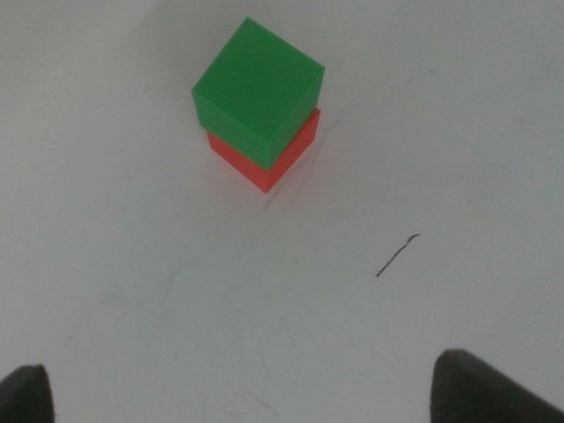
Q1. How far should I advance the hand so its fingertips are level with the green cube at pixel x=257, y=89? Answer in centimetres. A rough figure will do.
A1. 22

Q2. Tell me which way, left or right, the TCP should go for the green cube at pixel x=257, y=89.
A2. right

